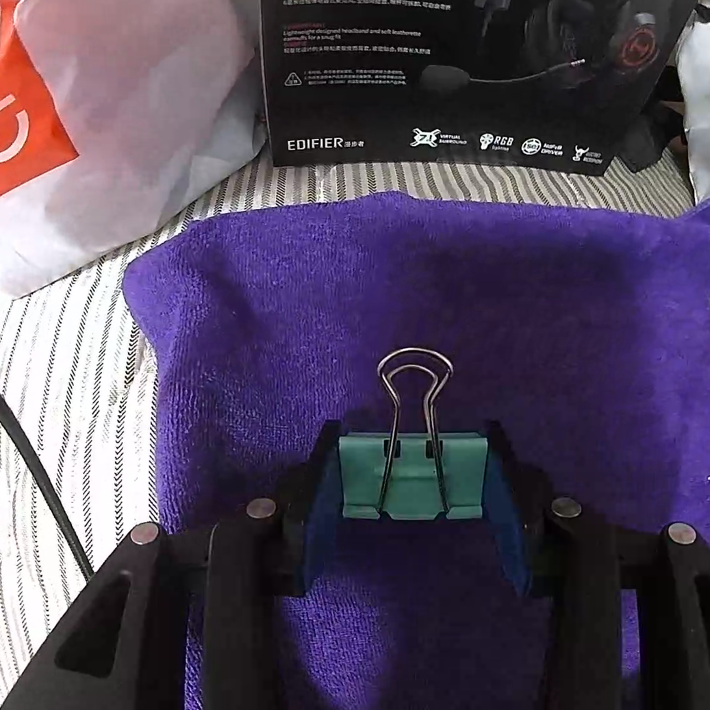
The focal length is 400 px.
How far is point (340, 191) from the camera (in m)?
0.19
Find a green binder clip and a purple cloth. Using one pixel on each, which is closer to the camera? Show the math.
Green binder clip: pixel (405, 475), depth ≈ 10.7 cm
Purple cloth: pixel (579, 329), depth ≈ 16.0 cm
Compare the depths: 10.7 < 16.0
Closer: green binder clip
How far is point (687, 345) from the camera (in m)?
0.17
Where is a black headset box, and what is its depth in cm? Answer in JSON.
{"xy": [470, 21], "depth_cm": 13.4}
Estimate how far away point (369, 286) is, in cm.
14.2
